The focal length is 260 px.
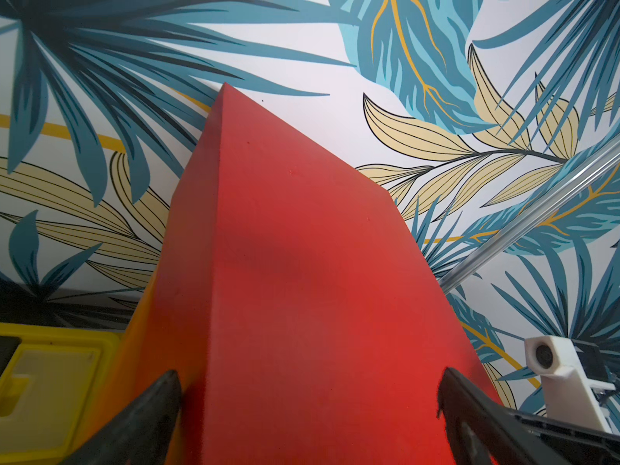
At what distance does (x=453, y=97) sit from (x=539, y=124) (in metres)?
0.222

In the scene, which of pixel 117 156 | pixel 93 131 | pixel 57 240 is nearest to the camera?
pixel 93 131

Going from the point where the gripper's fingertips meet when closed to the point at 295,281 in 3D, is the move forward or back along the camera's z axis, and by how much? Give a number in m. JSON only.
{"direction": "forward", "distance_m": 0.040}

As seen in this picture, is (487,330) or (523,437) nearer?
(523,437)

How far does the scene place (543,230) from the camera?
633mm

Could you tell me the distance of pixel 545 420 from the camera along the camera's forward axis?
177mm

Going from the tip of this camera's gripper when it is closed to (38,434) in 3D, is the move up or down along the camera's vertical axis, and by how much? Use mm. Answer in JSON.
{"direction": "down", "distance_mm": 142}

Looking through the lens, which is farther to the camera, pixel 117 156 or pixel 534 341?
pixel 117 156

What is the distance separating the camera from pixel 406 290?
220mm

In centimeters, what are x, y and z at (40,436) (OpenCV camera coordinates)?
(-27.3, 19.4, 26.3)

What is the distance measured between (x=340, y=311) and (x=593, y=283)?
704mm

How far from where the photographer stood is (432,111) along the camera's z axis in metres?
0.411

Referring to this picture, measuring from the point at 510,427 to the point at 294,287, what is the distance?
0.298 feet

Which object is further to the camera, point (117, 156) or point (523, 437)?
point (117, 156)

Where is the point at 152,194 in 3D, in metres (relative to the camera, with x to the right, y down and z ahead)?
(-0.225, -0.051, 0.370)

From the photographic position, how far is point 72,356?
0.316 metres

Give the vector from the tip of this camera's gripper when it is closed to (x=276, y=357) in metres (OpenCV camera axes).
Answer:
(-0.013, -0.004, 0.006)

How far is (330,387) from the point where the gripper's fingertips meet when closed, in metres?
0.018

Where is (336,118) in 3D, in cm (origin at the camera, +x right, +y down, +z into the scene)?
(3.7, -15.4, 37.5)

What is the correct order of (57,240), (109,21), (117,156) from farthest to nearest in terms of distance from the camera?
1. (57,240)
2. (117,156)
3. (109,21)

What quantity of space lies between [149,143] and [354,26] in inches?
11.12

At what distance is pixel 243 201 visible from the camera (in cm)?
15.2

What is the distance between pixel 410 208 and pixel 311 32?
1.202 feet

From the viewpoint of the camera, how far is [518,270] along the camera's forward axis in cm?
65.6

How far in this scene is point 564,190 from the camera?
60.3 centimetres

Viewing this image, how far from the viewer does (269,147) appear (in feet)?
0.702

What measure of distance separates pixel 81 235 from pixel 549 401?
0.592 meters
